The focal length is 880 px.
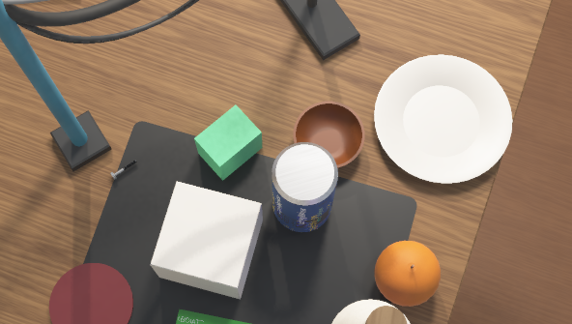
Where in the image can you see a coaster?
(91, 305)

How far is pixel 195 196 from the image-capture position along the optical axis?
2.997ft

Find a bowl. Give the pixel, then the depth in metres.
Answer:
[331, 130], 1.009 metres

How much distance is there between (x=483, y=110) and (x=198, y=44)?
34.2 centimetres

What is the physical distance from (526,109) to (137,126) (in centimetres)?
117.7

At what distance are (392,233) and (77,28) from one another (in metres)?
0.447

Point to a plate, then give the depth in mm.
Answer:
[443,119], 1014 mm

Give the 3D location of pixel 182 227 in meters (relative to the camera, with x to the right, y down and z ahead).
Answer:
(-0.108, 0.068, 0.903)

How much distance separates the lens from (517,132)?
194.0 centimetres

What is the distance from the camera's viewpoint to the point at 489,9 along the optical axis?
41.81 inches

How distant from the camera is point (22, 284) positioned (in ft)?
3.136

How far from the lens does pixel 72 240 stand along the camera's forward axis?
972mm

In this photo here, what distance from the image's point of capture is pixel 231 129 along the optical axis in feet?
3.145

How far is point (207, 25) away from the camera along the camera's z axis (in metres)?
1.054

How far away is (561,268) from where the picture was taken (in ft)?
6.060

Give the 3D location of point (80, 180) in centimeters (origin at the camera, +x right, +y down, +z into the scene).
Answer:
(-23.5, 2.1, 99.3)

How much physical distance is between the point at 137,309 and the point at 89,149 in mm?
190
